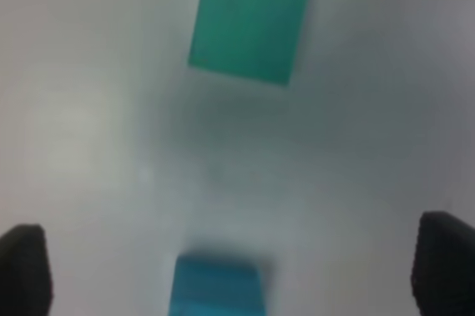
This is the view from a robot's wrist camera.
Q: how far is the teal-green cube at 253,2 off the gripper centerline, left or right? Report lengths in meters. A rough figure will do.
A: Around 0.02 meters to the right.
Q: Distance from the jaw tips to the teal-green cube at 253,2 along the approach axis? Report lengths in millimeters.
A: 108 millimeters.
